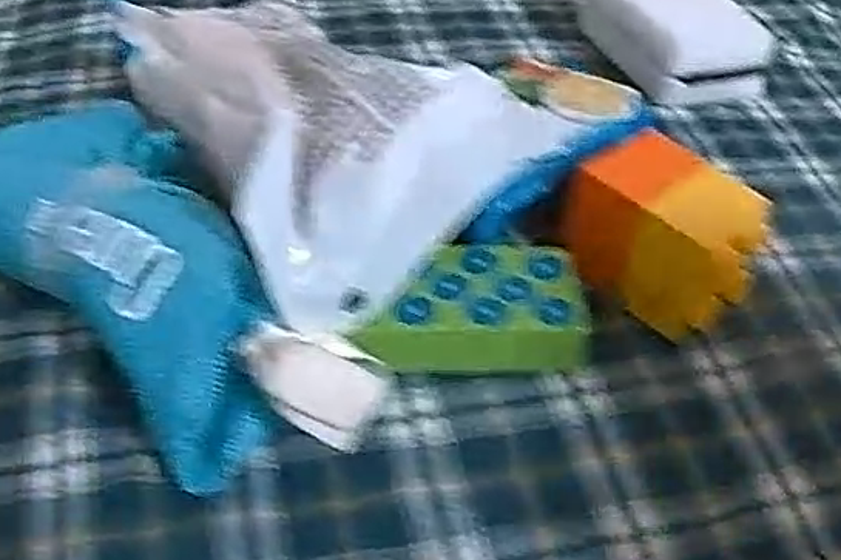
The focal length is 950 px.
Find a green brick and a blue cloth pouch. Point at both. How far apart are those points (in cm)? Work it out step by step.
Green brick: at (483, 304), depth ~ 21.3 cm
Blue cloth pouch: at (64, 201), depth ~ 17.8 cm
Offset across the image ~ 8.9 cm
Depth offset = 21.3 - 17.8 = 3.5 cm
Total distance = sqrt(offset across the image**2 + depth offset**2) = sqrt(8.9**2 + 3.5**2) = 9.6 cm
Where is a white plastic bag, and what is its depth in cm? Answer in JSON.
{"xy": [346, 165], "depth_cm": 19.8}
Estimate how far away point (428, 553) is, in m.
0.186
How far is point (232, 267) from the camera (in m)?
0.174
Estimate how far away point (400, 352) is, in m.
0.208
